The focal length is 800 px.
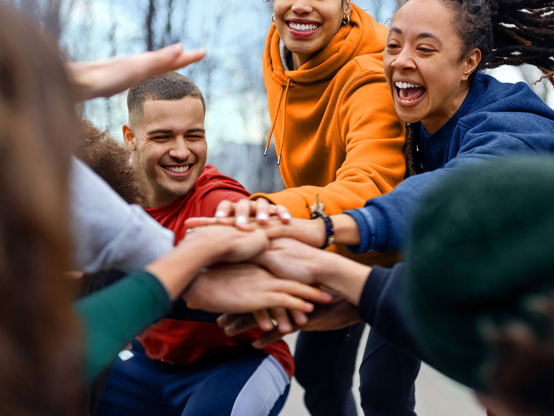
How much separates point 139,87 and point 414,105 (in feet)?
3.64

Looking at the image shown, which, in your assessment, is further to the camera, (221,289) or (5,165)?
(221,289)

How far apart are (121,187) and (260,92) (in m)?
7.45

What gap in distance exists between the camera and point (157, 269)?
170 cm

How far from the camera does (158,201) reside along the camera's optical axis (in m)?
2.94

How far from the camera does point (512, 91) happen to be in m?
2.50

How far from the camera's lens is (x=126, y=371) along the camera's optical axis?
9.47 ft

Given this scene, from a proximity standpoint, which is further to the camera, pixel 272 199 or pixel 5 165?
pixel 272 199

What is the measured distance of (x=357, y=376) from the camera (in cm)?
547

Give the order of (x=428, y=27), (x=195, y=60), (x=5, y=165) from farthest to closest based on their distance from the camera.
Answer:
(x=428, y=27)
(x=195, y=60)
(x=5, y=165)

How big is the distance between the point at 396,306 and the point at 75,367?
32.2 inches

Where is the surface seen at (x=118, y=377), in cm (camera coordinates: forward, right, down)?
(288, -56, 59)

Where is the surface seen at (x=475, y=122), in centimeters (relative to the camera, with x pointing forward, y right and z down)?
(239, 60, -26)

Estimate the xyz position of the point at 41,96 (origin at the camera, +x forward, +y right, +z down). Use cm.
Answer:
(94, -27, -13)

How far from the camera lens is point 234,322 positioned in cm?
217

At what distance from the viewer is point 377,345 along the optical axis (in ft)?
8.65

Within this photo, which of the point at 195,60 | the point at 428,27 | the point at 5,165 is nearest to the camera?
the point at 5,165

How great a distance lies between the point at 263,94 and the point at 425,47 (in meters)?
7.59

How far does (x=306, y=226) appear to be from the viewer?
209cm

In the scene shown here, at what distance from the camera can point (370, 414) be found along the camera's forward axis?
8.61 feet

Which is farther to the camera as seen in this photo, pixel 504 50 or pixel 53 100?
pixel 504 50

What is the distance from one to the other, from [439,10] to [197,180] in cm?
104

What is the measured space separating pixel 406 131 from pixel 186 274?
114 centimetres
